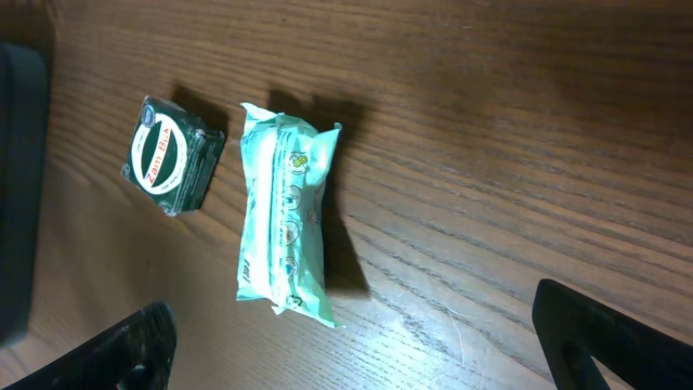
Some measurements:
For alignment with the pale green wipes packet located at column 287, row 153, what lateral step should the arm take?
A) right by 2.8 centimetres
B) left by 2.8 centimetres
B) left by 2.8 centimetres

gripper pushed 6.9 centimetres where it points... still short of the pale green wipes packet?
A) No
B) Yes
B) Yes

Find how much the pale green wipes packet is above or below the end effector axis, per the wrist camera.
Up by 1.7 centimetres

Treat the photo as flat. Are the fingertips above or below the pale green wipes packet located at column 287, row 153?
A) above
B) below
B) below

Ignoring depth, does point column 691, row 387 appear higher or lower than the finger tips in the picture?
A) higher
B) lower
B) lower

